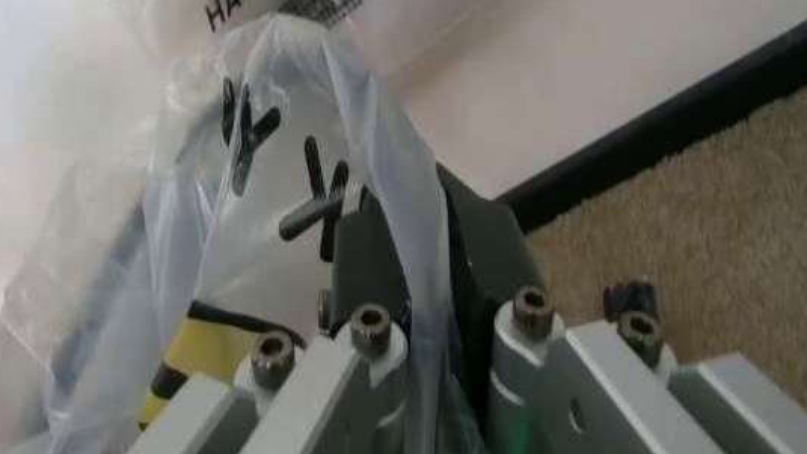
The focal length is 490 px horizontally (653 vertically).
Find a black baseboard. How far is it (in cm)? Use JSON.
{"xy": [797, 58], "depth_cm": 39.8}
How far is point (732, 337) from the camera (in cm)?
38.2
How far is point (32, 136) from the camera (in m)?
0.49
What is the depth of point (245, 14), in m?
0.37
